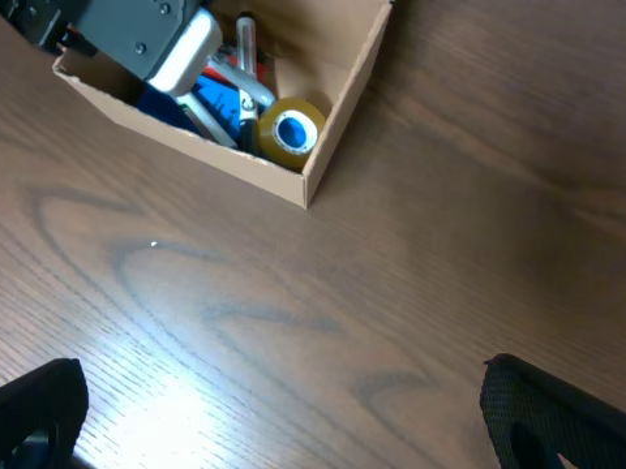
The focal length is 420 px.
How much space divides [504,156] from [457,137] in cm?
4.2

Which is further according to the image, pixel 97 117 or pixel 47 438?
pixel 97 117

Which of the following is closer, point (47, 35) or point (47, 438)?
point (47, 438)

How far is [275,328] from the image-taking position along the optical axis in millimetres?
349

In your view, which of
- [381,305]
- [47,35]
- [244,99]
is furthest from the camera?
[381,305]

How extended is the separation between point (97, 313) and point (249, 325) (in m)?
0.132

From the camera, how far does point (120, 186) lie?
1.187ft

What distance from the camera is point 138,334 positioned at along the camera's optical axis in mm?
345

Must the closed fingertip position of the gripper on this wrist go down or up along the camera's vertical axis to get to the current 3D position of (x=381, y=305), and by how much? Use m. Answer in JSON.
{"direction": "down", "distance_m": 0.024}

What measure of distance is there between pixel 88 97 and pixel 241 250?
0.544ft

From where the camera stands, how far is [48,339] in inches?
13.52

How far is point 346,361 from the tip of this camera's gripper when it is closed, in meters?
0.263

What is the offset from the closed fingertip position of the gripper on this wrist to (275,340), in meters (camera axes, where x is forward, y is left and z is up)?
(0.253, 0.023, -0.053)

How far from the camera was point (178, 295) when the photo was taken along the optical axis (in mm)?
350

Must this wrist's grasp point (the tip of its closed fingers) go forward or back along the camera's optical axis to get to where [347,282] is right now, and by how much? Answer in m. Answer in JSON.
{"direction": "forward", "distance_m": 0.260}

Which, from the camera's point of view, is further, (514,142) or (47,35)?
(514,142)

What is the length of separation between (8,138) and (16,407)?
39.3cm

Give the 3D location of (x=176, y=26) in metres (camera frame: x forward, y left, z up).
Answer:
(0.187, 0.062, 0.095)

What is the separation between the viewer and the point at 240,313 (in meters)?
0.350

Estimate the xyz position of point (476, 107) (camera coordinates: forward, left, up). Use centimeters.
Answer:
(37.7, -14.1, 11.0)

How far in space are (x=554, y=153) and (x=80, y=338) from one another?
1.419 feet

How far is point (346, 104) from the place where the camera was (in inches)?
11.88

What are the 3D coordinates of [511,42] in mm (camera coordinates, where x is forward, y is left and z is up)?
(385, -175, 170)

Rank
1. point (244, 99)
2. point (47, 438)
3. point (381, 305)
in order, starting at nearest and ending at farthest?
point (47, 438), point (244, 99), point (381, 305)

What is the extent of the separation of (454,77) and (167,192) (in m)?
0.271

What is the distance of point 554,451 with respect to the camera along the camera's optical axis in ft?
0.242

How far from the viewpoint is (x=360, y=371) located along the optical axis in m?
0.346
